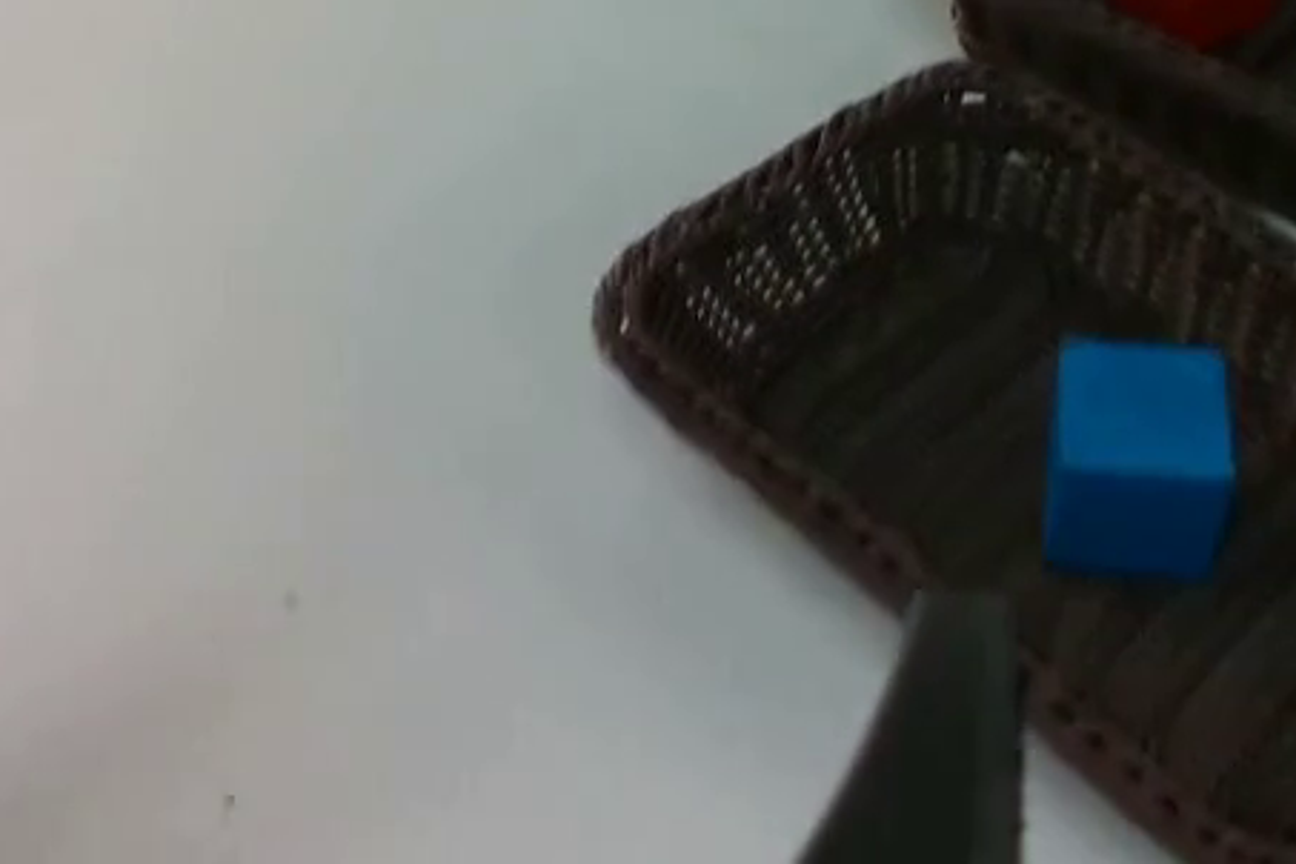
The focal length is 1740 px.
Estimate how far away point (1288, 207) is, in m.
0.64
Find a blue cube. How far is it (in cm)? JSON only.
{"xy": [1142, 433], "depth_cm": 49.7}
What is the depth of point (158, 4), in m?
0.73
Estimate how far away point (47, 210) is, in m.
0.64
